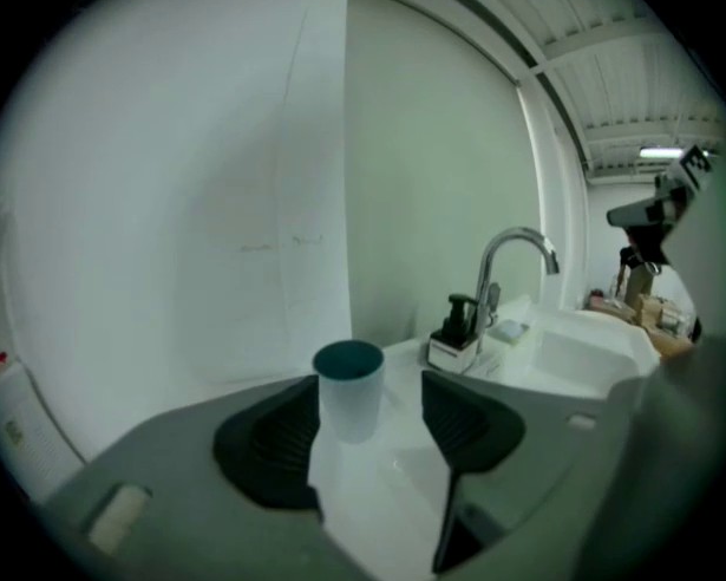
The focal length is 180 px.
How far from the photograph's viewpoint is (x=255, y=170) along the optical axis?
0.772 ft

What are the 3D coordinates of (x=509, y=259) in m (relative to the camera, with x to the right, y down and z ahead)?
(0.754, -0.160, 0.761)

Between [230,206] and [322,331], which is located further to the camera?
[322,331]

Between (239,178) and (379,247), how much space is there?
1.121 ft

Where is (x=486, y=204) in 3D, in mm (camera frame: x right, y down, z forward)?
(519, -357, 615)

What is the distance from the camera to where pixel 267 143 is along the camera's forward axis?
0.755 ft

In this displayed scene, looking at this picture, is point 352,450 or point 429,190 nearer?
point 352,450

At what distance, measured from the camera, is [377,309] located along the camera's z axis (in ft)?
1.57

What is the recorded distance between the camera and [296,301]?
1.025ft

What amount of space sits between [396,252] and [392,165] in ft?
0.80

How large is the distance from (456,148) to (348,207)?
0.52 metres

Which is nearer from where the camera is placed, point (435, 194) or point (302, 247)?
point (302, 247)

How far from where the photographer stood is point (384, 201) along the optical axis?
437 mm

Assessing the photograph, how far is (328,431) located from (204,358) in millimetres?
259

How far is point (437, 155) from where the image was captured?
48.3 centimetres

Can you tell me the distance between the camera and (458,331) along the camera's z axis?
33.0 cm

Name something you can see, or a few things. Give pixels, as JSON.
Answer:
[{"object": "cup", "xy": [348, 390]}]

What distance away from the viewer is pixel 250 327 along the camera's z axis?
28.4 cm
